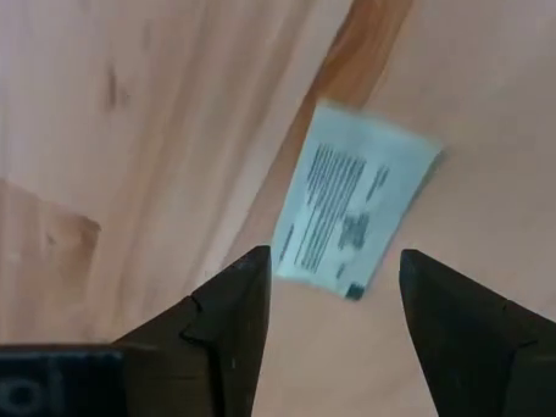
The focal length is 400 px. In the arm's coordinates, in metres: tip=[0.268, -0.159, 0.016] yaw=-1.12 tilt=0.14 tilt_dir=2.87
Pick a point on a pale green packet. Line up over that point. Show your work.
Pale green packet: at (366, 161)
Going straight down, the gripper lands at: (342, 213)
Error right in the image: about 0.006 m
Error up in the image: about 0.020 m
Image right, in the arm's axes = (cos(yaw), sin(yaw)) = (cos(-1.12), sin(-1.12)) = (0.436, -0.900)
Image up, in the arm's axes = (-sin(yaw), cos(yaw)) = (0.900, 0.436)
Move = error right * image right + error up * image up = 0.006 * (0.436, -0.900) + 0.020 * (0.900, 0.436) = (0.021, 0.003) m
Goal = tip + move = (0.268, -0.159) + (0.021, 0.003) = (0.289, -0.156) m
Length of the move = sqrt(0.021^2 + 0.003^2) = 0.021 m
Lined up to begin with (within 0.02 m)? 0.021 >= 0.02, so no
